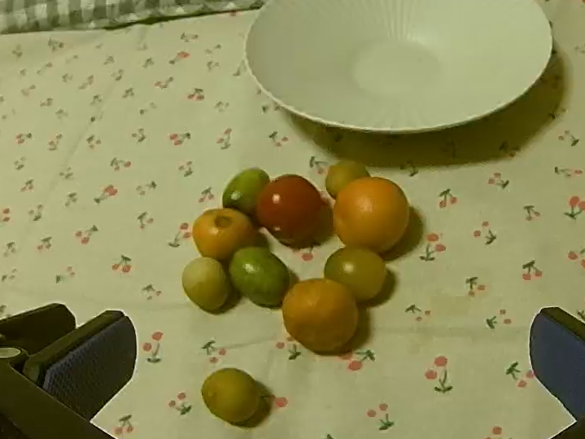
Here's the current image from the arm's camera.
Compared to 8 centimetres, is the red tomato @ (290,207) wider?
No.
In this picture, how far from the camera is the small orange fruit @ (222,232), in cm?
I'd estimate 32.4 centimetres.
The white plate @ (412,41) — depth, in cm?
The camera is 46.2 centimetres from the white plate @ (412,41).
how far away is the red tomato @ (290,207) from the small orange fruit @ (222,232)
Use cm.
About 4.0 centimetres apart.
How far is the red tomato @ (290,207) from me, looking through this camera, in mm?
About 335 millimetres.
